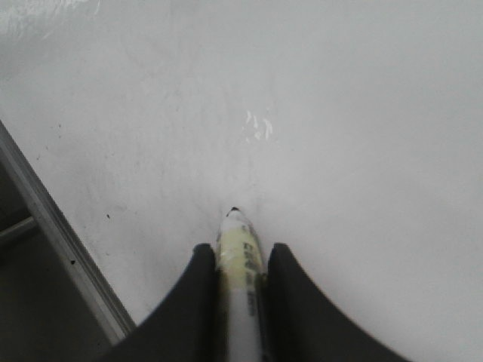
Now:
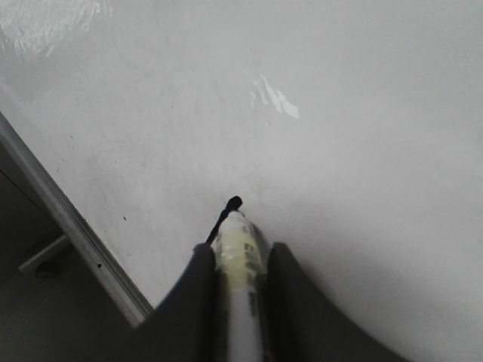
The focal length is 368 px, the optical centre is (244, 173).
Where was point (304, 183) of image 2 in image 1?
[306, 202]
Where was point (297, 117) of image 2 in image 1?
[307, 137]
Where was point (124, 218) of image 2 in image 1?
[108, 216]
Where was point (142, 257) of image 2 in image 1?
[122, 258]
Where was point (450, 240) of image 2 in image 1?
[443, 272]
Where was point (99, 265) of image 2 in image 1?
[72, 262]
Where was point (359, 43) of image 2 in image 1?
[377, 77]
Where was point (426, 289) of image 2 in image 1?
[415, 316]
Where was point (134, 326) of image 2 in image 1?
[105, 329]
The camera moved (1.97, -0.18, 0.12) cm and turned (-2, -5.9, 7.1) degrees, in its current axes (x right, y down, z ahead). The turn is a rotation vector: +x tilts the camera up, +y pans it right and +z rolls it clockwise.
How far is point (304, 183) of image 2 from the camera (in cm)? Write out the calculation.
In image 1: (306, 202)
Lens distortion: small
With the camera's turn undone = (306, 202) rotated by (2, 5.9, -7.1) degrees = (348, 179)
Disparity in x = 348 − 304 = 44 px
Pixels from centre = 348 − 244 = 104 px
Depth = (focal length × move right − pixels from centre × move ahead) ÷ disparity = (368 × 1.97 − 104 × 0.12) ÷ 44 = (724.96 − 12.48) ÷ 44 = 712.48 ÷ 44 = 16.2 cm
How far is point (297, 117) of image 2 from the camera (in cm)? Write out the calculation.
In image 1: (307, 137)
Lens distortion: small
With the camera's turn undone = (307, 137) rotated by (2, 5.9, -7.1) degrees = (341, 113)
Disparity in x = 341 − 297 = 44 px
Pixels from centre = 341 − 244 = 97 px
Depth = (focal length × move right − pixels from centre × move ahead) ÷ disparity = (368 × 1.97 − 97 × 0.12) ÷ 44 = (724.96 − 11.64) ÷ 44 = 713.32 ÷ 44 = 16.2 cm
